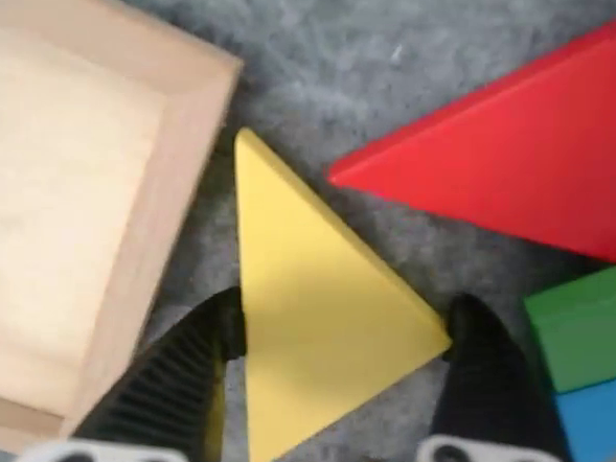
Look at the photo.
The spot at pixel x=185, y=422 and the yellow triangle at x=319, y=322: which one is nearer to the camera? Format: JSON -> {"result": "spot at pixel x=185, y=422"}
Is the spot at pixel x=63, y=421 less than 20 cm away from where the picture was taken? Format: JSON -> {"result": true}
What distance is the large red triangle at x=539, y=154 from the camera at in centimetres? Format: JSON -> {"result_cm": 8.9}
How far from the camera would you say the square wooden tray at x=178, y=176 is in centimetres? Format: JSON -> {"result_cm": 9.3}
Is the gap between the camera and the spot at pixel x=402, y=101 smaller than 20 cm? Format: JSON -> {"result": true}
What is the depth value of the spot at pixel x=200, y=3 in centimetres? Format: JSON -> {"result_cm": 8.8}
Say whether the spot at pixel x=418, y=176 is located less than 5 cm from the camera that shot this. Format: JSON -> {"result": false}
